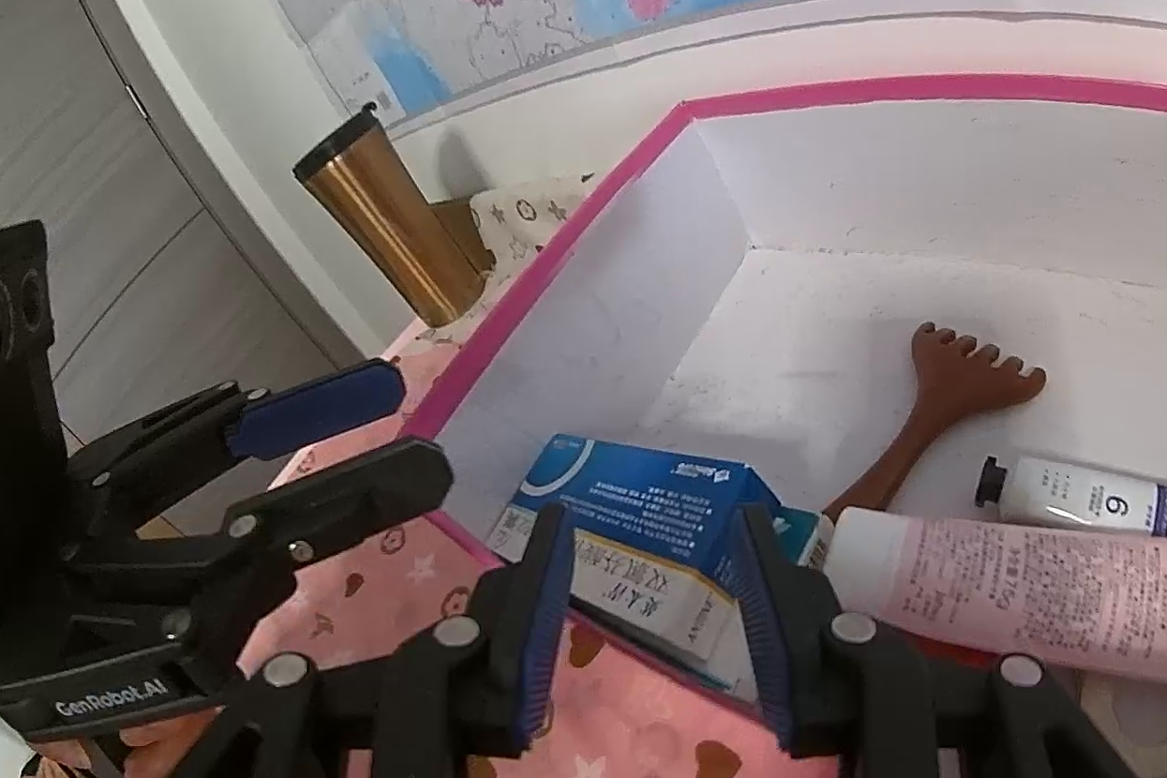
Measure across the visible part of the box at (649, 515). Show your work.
True span ≈ 5.9 cm
Endpoints: (595, 607), (685, 455)
Span in the image = √((685 − 595)² + (607 − 455)²) = 177 px
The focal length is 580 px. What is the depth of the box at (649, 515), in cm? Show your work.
Distance from the camera = focal length × true span / span in the image = 580 × 5.9 / 177 = 19.3 cm
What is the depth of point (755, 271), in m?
0.33
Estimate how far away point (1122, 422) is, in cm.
17.2
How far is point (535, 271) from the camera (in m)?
0.23
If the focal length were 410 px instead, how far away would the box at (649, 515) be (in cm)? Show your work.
Distance from the camera = focal length × true span / span in the image = 410 × 5.9 / 177 = 13.7 cm
